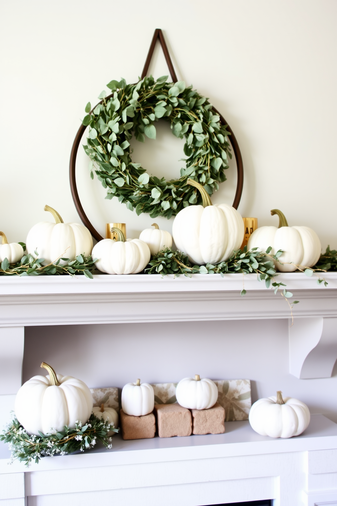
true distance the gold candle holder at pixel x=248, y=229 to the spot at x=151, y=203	0.31 meters
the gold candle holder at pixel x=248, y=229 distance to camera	1.58 meters
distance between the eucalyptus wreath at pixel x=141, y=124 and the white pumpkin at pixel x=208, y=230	0.44 meters
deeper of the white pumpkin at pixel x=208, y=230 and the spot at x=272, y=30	The spot at x=272, y=30
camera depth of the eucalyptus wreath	1.60 meters
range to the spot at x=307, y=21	1.76 meters
